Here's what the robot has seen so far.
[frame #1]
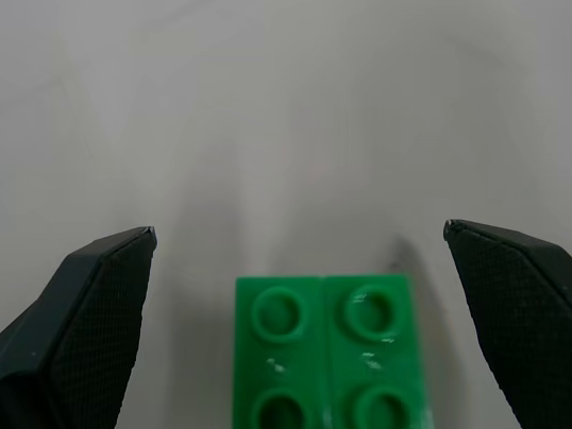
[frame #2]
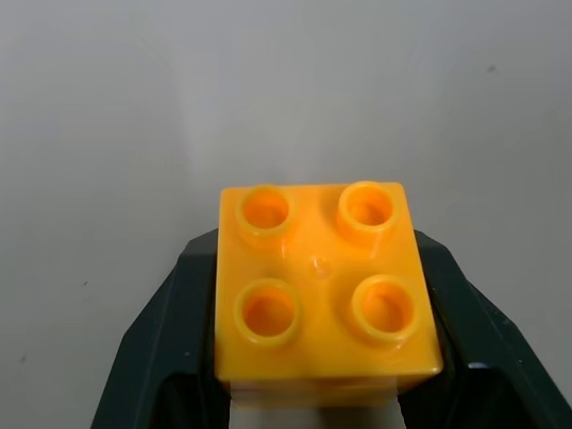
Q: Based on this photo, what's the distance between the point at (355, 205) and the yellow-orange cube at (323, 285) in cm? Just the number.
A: 1.6
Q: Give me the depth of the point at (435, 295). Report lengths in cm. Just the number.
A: 7.0
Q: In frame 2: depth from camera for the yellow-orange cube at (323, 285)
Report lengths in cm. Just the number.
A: 6.6
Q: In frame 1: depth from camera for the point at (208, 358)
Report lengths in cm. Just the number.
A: 8.9
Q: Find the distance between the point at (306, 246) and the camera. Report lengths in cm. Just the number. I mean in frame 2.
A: 7.0
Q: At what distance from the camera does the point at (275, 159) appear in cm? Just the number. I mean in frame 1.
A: 12.2
